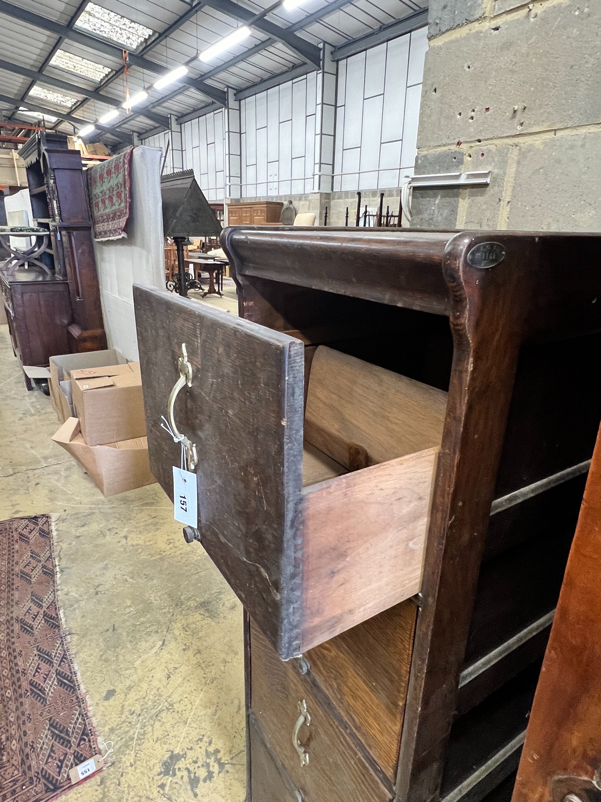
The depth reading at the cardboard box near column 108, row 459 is 2404 millimeters.
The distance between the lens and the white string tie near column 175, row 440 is 705 millimeters.
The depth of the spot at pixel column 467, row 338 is 498 millimeters.
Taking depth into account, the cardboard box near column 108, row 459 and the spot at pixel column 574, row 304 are 2165 millimeters apart.
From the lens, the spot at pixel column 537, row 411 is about 599 millimeters away.
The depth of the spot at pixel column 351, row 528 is 528 millimeters.
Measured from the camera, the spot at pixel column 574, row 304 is 556 millimeters away.
